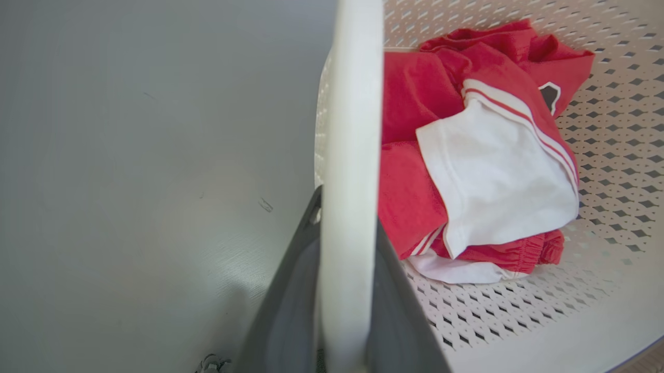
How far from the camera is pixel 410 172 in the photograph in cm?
14.9

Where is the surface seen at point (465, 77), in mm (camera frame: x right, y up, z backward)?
(81, 60, -151)

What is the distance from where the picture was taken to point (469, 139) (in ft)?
0.469

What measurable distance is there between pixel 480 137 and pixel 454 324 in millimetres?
113

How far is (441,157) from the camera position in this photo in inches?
5.82

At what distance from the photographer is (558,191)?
6.39 inches

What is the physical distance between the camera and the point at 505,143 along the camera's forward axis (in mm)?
148

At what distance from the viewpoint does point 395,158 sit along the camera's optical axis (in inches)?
5.91

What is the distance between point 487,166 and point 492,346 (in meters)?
0.105

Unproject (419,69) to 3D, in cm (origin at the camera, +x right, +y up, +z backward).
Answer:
(5.4, 6.5, -15.2)

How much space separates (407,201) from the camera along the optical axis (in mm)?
149

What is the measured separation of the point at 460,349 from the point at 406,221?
3.08 inches

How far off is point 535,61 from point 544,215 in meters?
0.110

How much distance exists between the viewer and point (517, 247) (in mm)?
171

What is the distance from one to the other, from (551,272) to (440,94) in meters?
0.159

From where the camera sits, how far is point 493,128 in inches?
5.66

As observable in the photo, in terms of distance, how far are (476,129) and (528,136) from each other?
36mm

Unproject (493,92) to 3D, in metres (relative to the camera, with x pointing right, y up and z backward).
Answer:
(0.093, 0.048, -0.143)
